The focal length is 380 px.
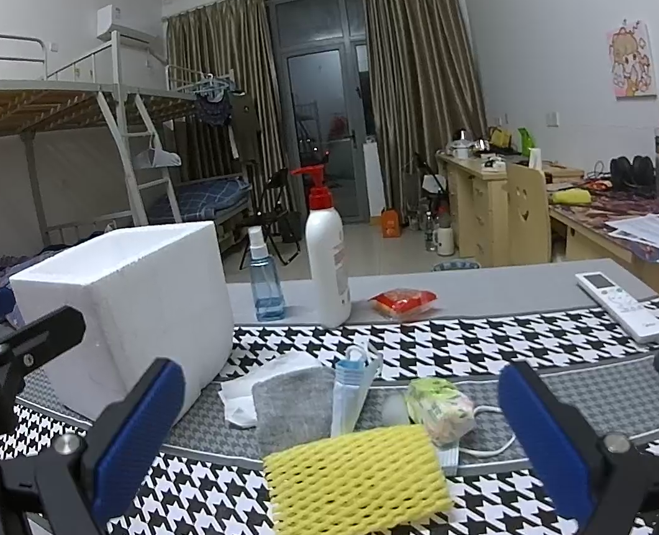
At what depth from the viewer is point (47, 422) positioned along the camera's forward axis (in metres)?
0.32

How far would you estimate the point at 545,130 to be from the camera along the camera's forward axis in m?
2.04

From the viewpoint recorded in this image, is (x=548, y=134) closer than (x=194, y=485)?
No

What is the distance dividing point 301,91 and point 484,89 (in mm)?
1932

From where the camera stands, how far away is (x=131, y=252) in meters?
0.43

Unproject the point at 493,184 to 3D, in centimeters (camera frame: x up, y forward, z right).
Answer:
(40.1, 169.5, 79.4)

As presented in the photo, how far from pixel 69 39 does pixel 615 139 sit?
151.38 inches

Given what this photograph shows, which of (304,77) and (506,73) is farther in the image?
(304,77)

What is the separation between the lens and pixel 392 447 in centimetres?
22.4

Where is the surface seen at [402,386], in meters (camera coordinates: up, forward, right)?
(-0.116, 0.353, 0.070)

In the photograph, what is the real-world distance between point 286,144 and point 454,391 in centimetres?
398.5

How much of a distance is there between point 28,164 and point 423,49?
145.79 inches

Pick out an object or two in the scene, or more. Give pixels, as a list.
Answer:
- yellow foam net (358, 485)

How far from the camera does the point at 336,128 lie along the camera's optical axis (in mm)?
3910

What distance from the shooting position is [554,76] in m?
1.74

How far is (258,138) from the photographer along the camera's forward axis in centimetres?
383.2

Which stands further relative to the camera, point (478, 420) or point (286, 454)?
point (478, 420)

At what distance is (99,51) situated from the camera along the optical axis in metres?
1.72
